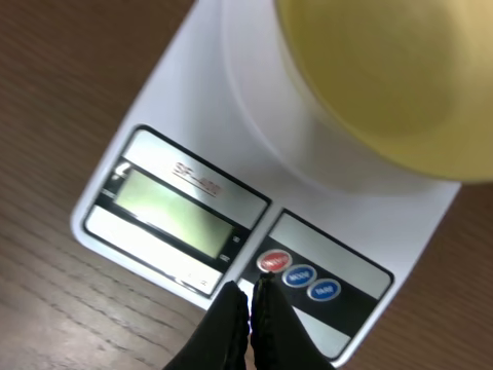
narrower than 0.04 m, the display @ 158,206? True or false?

True.

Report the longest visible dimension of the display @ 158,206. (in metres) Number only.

0.052

